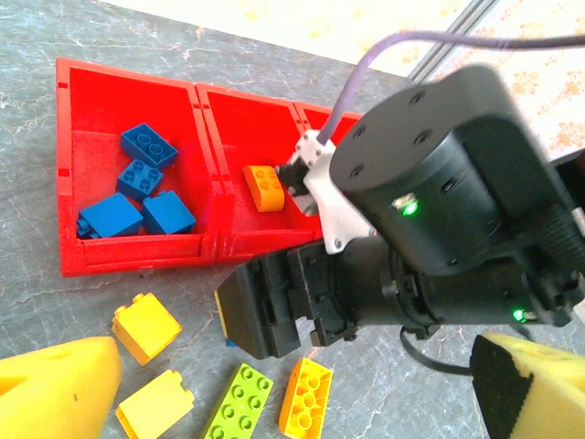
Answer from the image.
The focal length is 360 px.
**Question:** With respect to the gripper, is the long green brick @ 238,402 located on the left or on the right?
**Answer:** left

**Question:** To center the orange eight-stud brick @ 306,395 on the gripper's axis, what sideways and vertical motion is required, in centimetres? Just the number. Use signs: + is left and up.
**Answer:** [-1.3, -19.8]

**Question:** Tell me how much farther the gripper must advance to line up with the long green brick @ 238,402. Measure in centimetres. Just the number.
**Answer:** 11.9

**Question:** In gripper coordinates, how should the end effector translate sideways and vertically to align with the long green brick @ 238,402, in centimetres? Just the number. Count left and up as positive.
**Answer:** [4.2, -17.8]

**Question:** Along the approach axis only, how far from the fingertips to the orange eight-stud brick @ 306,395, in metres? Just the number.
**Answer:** 0.143

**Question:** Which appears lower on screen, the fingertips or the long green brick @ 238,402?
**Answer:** the long green brick @ 238,402

